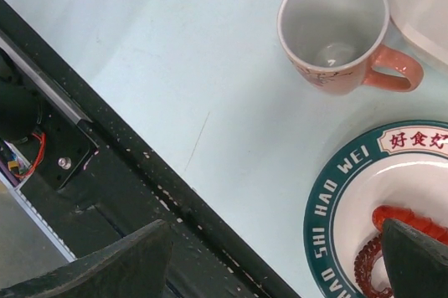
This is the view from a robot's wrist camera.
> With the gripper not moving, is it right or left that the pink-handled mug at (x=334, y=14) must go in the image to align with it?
left
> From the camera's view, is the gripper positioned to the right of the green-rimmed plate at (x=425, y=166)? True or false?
false
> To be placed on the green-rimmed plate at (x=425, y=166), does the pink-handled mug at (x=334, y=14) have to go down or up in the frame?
down
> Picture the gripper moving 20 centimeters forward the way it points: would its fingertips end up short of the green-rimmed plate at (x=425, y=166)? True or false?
false
